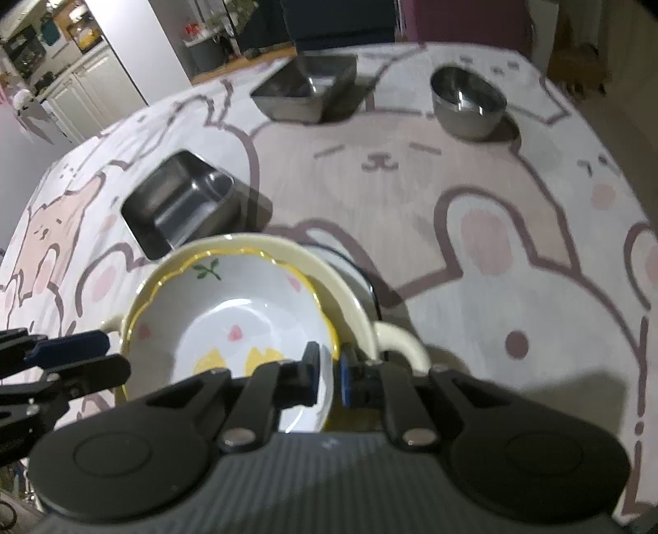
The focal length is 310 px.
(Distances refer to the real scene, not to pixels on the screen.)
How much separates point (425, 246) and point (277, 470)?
216 mm

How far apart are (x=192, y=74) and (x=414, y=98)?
2108 mm

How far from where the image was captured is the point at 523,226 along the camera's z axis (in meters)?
0.23

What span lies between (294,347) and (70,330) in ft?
1.05

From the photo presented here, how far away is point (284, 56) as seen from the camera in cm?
156.0

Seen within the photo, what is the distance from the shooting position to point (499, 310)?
0.661 feet

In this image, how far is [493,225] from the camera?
232mm

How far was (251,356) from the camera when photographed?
0.582ft

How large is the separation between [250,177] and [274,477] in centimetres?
31.3

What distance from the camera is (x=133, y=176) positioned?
1.225 ft

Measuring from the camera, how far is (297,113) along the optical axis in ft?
1.04

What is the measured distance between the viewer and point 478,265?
0.22 meters

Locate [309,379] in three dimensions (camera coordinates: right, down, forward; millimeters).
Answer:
(-7, 32, 96)

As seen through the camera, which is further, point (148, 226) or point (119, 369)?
point (148, 226)

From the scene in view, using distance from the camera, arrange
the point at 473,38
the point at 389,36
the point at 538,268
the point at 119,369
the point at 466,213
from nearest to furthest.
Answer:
the point at 119,369
the point at 538,268
the point at 466,213
the point at 389,36
the point at 473,38

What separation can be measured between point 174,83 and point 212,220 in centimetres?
219.6

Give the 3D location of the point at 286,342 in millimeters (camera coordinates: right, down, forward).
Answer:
(-25, 36, 175)

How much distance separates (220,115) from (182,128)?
69mm

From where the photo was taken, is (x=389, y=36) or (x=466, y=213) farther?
(x=389, y=36)

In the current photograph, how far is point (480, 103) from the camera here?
11.34 inches

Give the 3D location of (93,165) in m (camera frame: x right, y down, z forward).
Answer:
(-0.470, -0.230, 0.439)

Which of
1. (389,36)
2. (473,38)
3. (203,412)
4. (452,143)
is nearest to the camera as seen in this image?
(203,412)

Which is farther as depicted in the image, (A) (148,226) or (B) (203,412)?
(A) (148,226)
